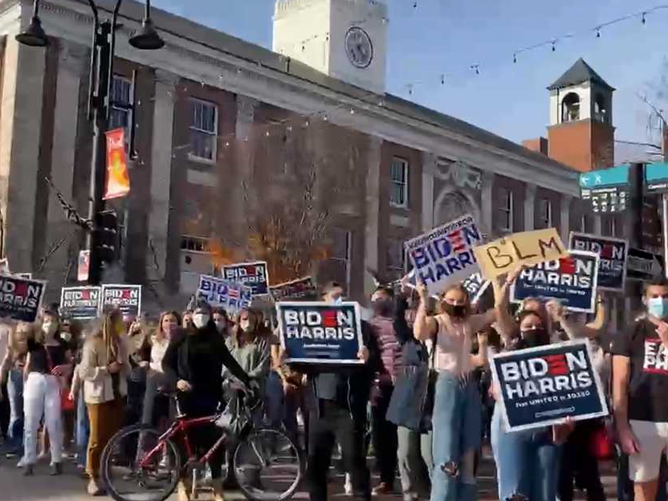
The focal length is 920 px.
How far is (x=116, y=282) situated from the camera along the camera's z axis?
2730cm

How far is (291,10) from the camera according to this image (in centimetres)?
4262

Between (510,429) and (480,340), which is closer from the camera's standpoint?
(510,429)

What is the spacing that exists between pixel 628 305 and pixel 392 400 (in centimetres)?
659

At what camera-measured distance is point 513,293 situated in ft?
34.2

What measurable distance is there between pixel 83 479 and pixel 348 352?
13.1 ft

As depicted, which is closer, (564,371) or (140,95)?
(564,371)

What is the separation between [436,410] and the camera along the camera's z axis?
22.1 ft

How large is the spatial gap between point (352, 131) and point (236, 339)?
22.4 meters

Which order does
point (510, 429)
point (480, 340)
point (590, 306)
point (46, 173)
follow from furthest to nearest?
point (46, 173)
point (590, 306)
point (480, 340)
point (510, 429)

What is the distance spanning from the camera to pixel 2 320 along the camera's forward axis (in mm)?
13081

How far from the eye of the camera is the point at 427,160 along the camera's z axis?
41.5 meters

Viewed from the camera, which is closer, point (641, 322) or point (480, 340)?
point (641, 322)

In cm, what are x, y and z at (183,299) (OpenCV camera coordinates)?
(-508, 167, 3102)

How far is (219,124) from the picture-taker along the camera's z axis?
33.0 m

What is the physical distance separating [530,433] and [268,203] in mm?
21894

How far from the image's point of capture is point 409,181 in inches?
1608

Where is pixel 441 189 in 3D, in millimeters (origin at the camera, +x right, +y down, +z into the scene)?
(4933, -2811, 42577)

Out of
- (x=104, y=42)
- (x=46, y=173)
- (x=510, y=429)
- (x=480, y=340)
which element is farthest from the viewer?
(x=46, y=173)

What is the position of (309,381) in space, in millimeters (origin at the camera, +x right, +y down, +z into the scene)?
(-211, 1128, 7942)

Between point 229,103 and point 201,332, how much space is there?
2562 centimetres

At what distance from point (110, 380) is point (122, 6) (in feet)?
82.5

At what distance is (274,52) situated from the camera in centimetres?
4087
